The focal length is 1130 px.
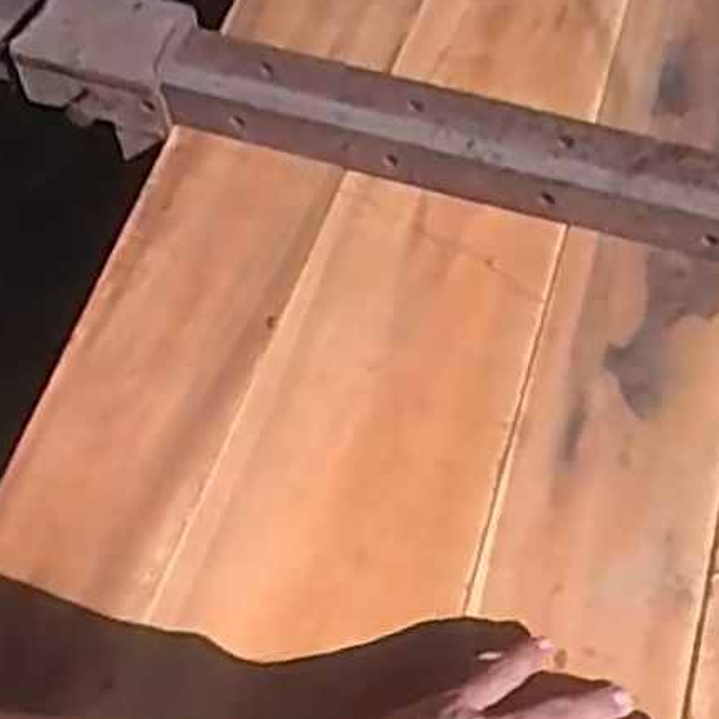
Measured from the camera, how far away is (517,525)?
613 millimetres

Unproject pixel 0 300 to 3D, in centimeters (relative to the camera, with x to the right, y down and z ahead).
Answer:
(-53.7, -8.5, 171.5)

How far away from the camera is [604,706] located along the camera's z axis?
538 mm

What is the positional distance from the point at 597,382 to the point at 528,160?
0.170 m

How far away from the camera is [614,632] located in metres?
0.578

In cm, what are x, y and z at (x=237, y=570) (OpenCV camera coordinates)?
(-6.6, 11.6, 60.8)

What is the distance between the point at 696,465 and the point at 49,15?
502 millimetres

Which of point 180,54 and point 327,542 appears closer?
point 327,542

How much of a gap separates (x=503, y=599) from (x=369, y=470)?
4.17 inches

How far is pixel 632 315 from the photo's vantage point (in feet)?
2.206

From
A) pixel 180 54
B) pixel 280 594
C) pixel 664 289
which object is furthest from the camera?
pixel 180 54

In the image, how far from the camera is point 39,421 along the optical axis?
0.652m

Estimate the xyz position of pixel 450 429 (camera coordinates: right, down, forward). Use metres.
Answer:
(0.052, 0.041, 0.649)

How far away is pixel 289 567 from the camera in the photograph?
2.000 feet

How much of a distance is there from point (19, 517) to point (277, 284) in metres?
0.206

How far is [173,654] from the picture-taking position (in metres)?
0.587

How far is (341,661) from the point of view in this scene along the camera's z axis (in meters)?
0.582

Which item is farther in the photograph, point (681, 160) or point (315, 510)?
point (681, 160)

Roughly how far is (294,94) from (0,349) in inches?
43.71

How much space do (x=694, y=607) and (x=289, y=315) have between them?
0.288m

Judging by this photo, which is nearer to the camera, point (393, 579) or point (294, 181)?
point (393, 579)

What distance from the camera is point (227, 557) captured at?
612 mm

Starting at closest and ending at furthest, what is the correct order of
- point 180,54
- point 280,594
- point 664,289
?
point 280,594 < point 664,289 < point 180,54
